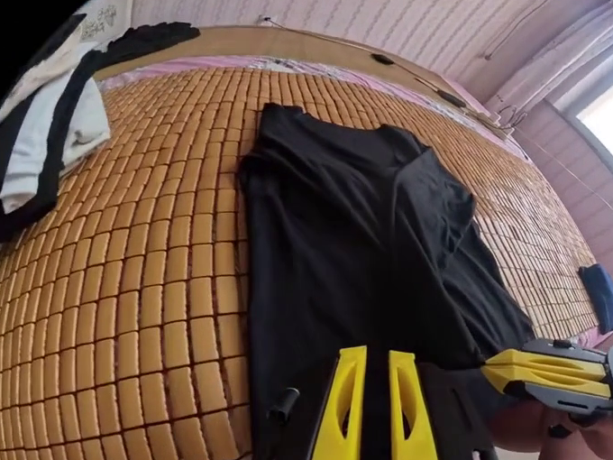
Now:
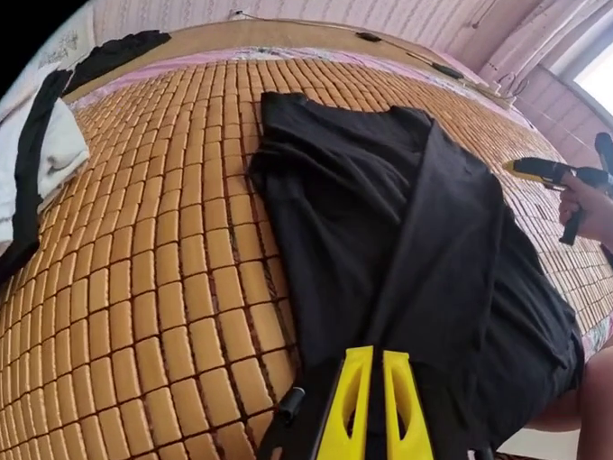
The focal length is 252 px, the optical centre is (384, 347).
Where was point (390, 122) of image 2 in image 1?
[377, 139]
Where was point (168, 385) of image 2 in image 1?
[137, 330]
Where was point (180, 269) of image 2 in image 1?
[168, 241]
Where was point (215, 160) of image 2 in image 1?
[213, 157]
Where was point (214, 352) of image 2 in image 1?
[179, 309]
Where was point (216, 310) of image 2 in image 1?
[189, 276]
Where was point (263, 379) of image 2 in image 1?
[215, 335]
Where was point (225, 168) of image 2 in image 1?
[221, 165]
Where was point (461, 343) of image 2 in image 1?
[400, 332]
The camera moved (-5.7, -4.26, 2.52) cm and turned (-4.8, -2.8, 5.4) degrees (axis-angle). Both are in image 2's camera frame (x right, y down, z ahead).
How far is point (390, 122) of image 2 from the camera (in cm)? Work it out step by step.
In image 1: (377, 139)
Lens distortion: too large to triangulate
Depth ≈ 41.3 cm
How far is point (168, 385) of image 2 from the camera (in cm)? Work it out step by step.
In image 1: (137, 330)
Lens distortion: too large to triangulate
Depth ≈ 17.0 cm
